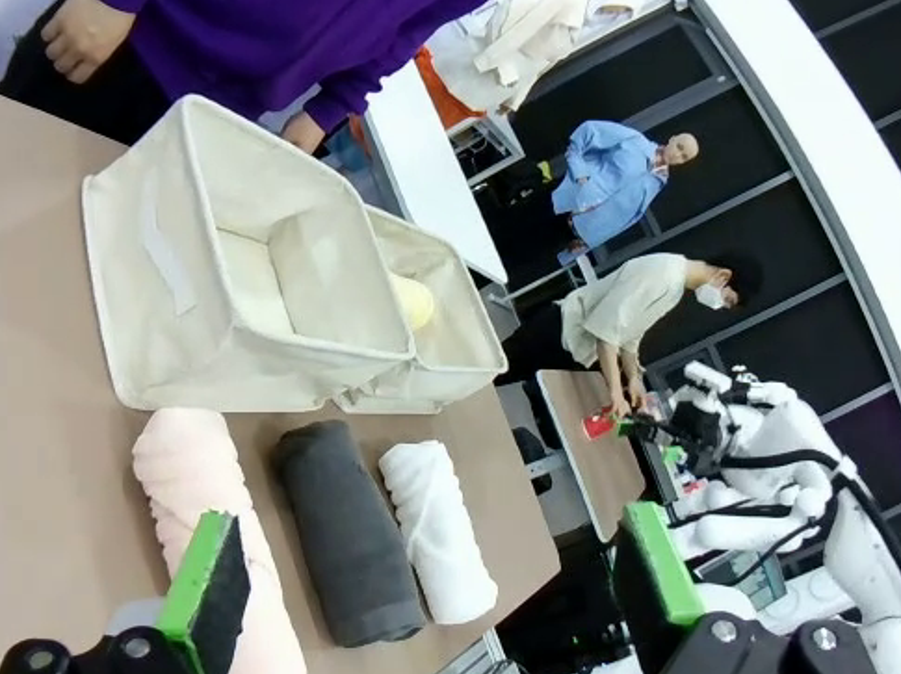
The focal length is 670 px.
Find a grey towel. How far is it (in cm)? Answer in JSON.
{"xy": [348, 531], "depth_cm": 56.5}
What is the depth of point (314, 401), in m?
0.700
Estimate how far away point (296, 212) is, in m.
0.725
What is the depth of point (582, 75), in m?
4.496
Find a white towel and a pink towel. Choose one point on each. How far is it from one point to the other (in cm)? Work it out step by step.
White towel: at (439, 524), depth ≈ 71.8 cm
Pink towel: at (194, 461), depth ≈ 44.0 cm
Offset in the image plane ≈ 21.2 cm
Depth offset = 71.8 - 44.0 = 27.8 cm
Total distance = sqrt(offset in the image plane^2 + depth offset^2) = sqrt(21.2^2 + 27.8^2) = 35.0 cm
